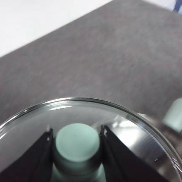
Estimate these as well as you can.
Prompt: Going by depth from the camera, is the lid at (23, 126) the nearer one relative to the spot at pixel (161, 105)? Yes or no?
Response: yes

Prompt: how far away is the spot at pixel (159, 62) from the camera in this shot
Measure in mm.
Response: 562 millimetres

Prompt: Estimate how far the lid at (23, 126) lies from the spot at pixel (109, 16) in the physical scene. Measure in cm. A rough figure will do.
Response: 63 centimetres

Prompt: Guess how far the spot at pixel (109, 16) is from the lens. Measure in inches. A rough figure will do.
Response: 28 inches

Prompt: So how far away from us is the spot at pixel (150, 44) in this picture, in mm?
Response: 613 millimetres

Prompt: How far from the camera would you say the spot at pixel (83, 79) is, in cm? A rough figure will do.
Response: 51 centimetres

